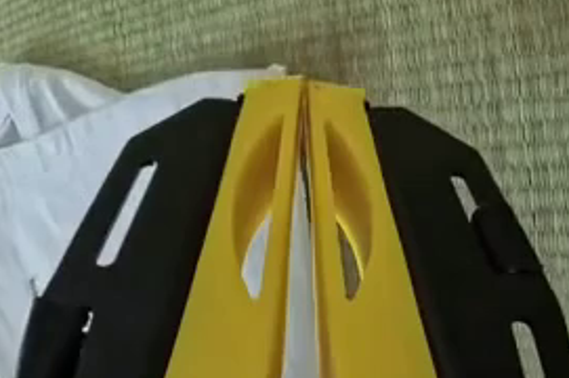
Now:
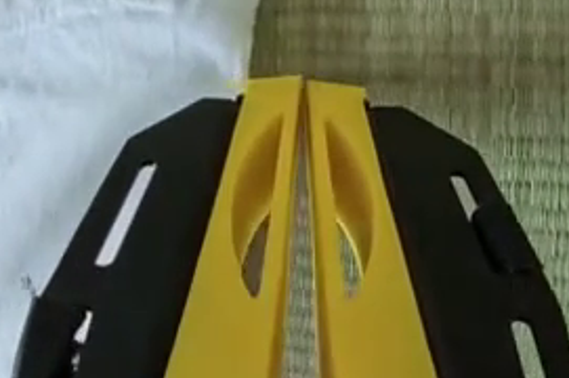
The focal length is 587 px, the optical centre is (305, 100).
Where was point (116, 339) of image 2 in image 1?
on the gripper
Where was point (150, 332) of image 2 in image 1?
on the gripper
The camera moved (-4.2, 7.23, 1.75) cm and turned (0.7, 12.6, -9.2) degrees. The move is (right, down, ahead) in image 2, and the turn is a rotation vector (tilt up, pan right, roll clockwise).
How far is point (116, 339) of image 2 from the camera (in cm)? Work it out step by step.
Same point in image 1: it moves with the camera, so can't triangulate
Estimated depth ≈ 6.9 cm
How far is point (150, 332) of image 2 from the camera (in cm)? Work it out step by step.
Same point in image 1: it moves with the camera, so can't triangulate
Estimated depth ≈ 7.0 cm
